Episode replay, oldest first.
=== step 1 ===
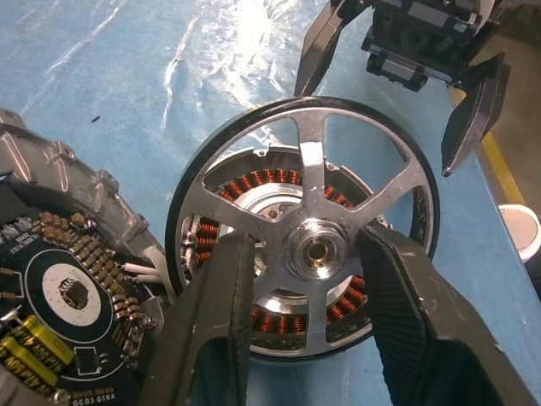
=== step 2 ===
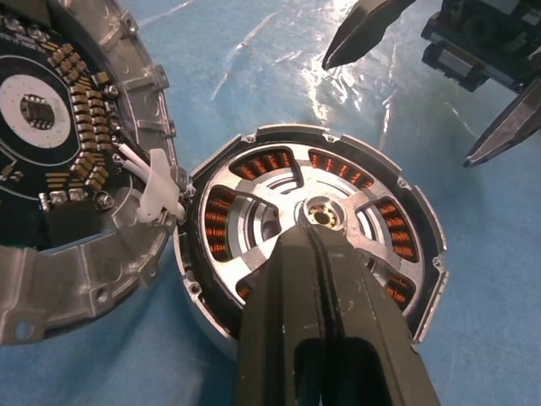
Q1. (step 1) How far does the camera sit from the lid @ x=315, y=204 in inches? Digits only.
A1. 3.6

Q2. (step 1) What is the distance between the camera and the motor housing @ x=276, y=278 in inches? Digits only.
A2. 3.8

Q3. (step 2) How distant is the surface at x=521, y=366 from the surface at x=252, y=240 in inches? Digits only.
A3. 5.3

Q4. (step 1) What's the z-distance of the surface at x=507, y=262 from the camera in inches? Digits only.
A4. 8.4

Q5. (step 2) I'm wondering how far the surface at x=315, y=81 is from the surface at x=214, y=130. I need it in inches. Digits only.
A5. 3.4

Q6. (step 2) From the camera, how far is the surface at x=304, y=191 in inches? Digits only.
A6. 4.8

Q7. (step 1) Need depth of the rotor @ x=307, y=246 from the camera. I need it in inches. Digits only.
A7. 3.7

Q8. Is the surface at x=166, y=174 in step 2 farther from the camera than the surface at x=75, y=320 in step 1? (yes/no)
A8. yes

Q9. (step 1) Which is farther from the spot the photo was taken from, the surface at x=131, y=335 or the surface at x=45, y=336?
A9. surface at x=131, y=335

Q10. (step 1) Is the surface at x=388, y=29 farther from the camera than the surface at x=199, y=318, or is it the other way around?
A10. surface at x=388, y=29

